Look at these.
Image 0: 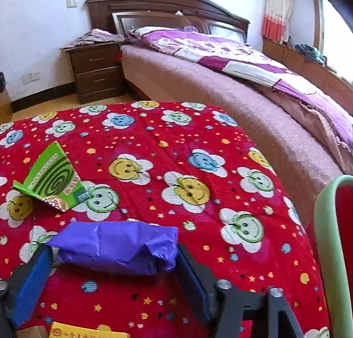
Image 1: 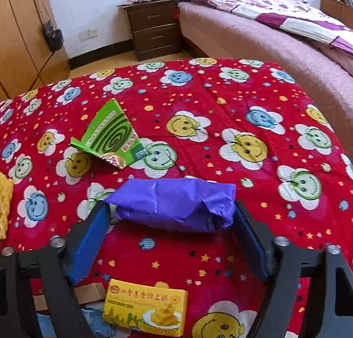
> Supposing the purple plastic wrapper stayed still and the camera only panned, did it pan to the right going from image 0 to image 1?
no
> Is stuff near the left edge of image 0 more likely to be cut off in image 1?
no
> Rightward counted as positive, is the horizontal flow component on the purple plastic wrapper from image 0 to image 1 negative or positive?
positive
